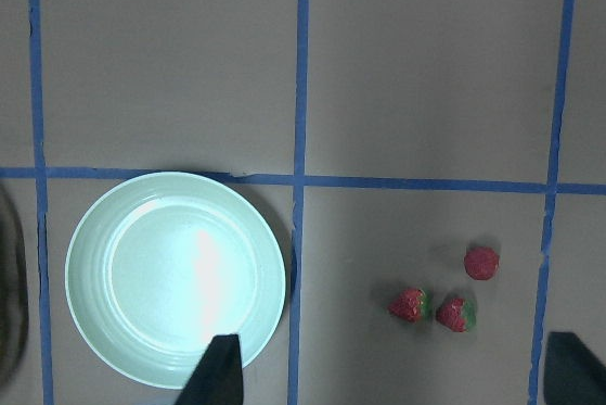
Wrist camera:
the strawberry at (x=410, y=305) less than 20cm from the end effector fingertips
No.
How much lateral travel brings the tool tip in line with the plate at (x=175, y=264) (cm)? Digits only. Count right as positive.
-18.6
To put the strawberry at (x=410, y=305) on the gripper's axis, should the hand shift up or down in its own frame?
down
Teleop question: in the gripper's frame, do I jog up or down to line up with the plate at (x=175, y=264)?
down
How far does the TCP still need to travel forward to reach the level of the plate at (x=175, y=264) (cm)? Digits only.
30.1
